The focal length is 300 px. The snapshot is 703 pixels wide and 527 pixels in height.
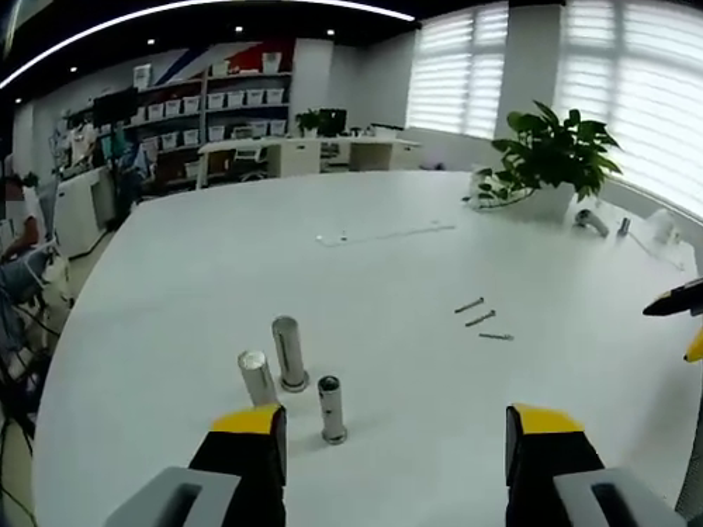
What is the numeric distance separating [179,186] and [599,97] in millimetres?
5493

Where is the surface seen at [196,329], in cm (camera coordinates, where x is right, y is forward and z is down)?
(-17.4, 29.2, 6.9)

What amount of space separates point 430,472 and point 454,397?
77 millimetres

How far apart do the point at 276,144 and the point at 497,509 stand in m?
3.058

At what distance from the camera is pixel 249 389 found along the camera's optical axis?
183mm

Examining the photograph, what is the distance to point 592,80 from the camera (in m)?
1.499

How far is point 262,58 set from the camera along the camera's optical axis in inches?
159.13

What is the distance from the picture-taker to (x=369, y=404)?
0.221m

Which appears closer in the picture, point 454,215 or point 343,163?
point 454,215

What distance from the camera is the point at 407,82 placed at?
3.789 metres

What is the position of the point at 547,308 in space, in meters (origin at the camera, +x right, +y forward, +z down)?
(0.265, 0.339, 0.059)

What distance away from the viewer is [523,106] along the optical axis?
2.192 metres

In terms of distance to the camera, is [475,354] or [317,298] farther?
[317,298]

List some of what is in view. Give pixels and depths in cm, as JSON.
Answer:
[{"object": "smallest pin", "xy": [331, 408], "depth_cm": 16.6}, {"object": "white table", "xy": [385, 238], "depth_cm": 52.7}]

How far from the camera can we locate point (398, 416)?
20.9 centimetres

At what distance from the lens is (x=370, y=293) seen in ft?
1.210

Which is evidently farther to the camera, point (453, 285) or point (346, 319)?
point (453, 285)

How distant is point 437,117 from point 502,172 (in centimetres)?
319.8
